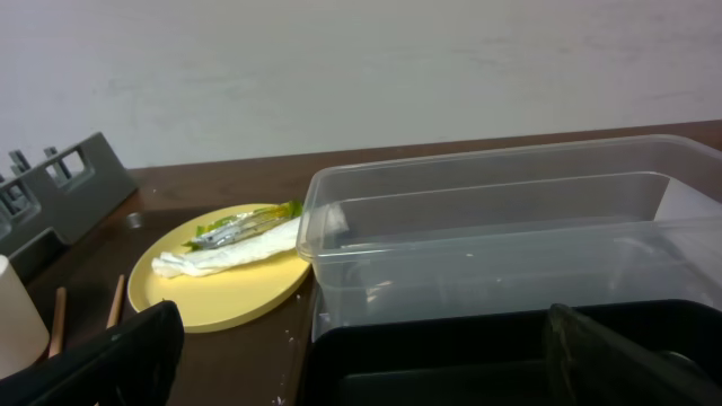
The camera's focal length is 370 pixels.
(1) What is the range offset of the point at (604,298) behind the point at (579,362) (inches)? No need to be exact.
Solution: approx. 8 inches
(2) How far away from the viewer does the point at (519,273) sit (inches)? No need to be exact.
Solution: approx. 10 inches
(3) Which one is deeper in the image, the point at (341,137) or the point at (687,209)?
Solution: the point at (341,137)
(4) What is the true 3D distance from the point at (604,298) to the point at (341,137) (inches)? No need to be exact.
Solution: approx. 17 inches
